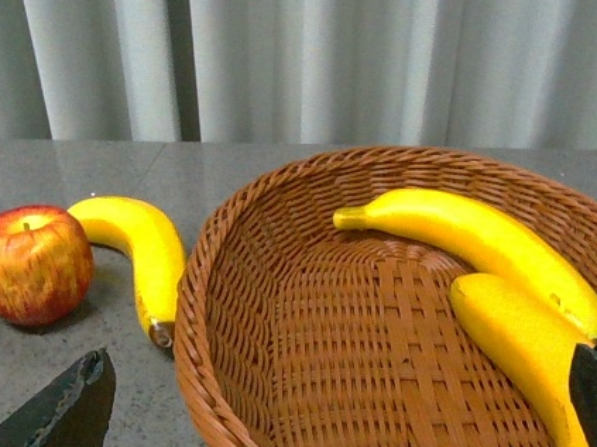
**Is the spot at pixel (593, 341) nearer to the camera than the spot at pixel (100, 82), or the other way round?
A. the spot at pixel (593, 341)
B. the spot at pixel (100, 82)**
A

**At what distance from the camera does the spot at pixel (367, 271) appear?
A. 23 inches
B. 15 inches**
B

**By how much does the camera's distance to the spot at pixel (281, 363) exceed its distance to the spot at pixel (542, 380)?
A. 6 inches
B. 3 inches
C. 4 inches
D. 2 inches**
D

**For the spot at pixel (377, 109) and the banana basket at (237, 384), which is farther from the camera?
A. the spot at pixel (377, 109)
B. the banana basket at (237, 384)**
A

**Please report the distance between the lens and the spot at pixel (521, 374).
A. 19 inches
B. 11 inches**
B

